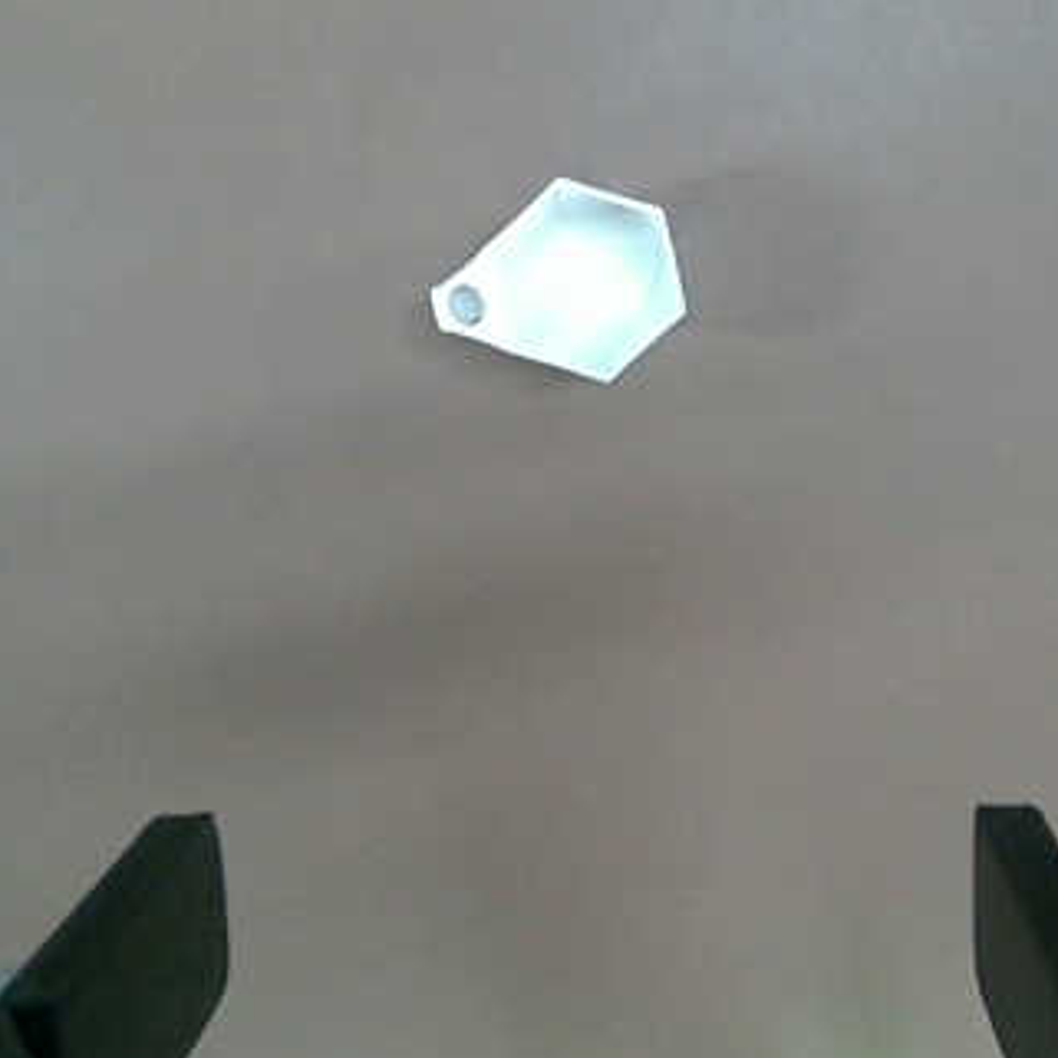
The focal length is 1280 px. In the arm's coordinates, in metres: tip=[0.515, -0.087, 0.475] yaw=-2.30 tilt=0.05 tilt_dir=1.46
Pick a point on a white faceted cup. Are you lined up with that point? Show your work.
White faceted cup: at (565, 285)
Going straight down, the gripper lands at: (692, 349)
Offset right in the image ≈ -0.058 m
Offset up in the image ≈ 0.035 m
Image right, in the arm's axes = (cos(yaw), sin(yaw)) = (cos(-2.30), sin(-2.30)) = (-0.666, -0.746)
Image up, in the arm's axes = (-sin(yaw), cos(yaw)) = (0.746, -0.666)
Move = offset right × image right + offset up × image up = -0.058 × (-0.666, -0.746) + 0.035 × (0.746, -0.666) = (0.065, 0.020) m
Goal = tip + move = (0.515, -0.087) + (0.065, 0.020) = (0.580, -0.067) m
Distance to move = √(0.065² + 0.020²) = 0.068 m
Lined up (within 0.02 m)? 0.068 ≥ 0.02, so no
